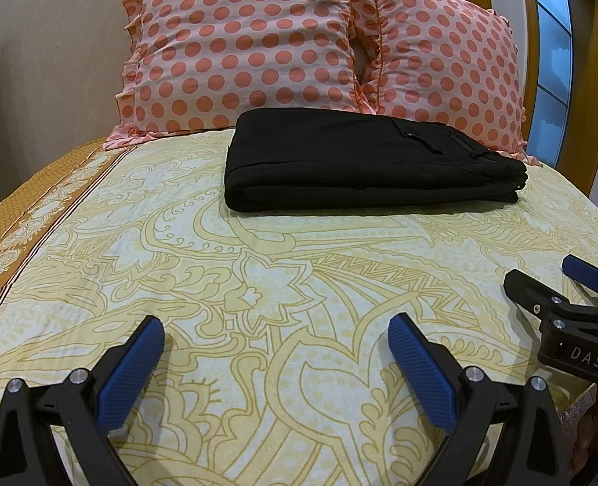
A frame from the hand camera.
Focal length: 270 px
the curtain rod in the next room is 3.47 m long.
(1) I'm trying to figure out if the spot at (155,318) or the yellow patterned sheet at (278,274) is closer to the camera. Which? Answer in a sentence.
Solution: Of the spot at (155,318) and the yellow patterned sheet at (278,274), the camera is closer to the spot at (155,318).
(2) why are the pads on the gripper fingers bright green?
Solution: they aren't green, the pads on the gripper fingers are blue.
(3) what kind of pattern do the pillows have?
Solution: they're covered in polka dots.
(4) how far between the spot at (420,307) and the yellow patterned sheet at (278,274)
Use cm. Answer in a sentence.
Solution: A straight line from the spot at (420,307) to the yellow patterned sheet at (278,274) would be 7.7 cm long.
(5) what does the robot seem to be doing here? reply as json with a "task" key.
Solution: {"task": "handling a folded black garment on a bed"}
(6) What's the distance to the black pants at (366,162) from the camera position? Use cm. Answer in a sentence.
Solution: The distance from the camera to the black pants at (366,162) is 19.7 cm.
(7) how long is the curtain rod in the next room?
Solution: 3.47 m
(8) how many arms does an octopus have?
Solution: an octopus has eight arms.
